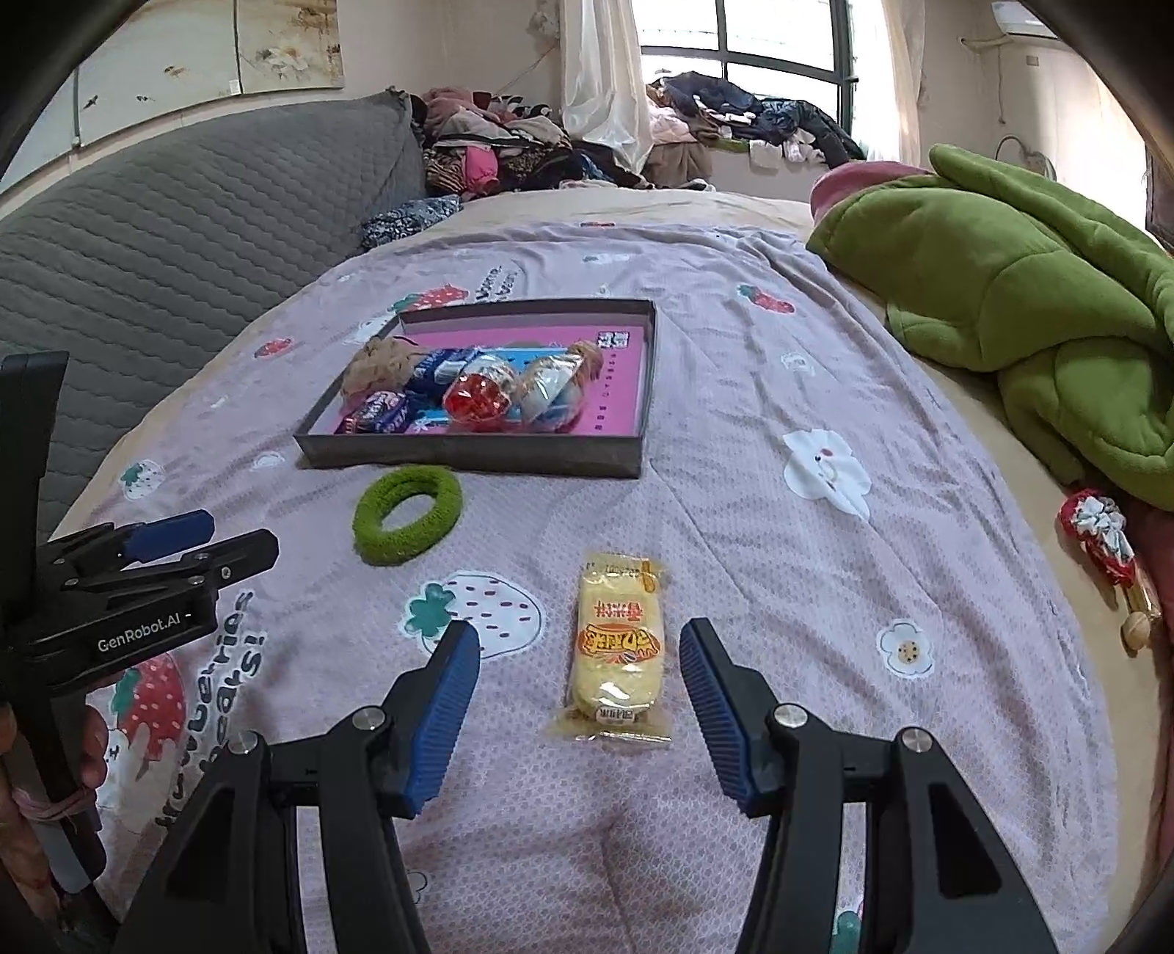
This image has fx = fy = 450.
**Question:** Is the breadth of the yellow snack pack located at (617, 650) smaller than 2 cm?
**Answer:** no

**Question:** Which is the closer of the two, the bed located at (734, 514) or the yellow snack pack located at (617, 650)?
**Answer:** the yellow snack pack

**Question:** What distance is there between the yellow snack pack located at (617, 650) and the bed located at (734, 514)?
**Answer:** ~12.6 cm

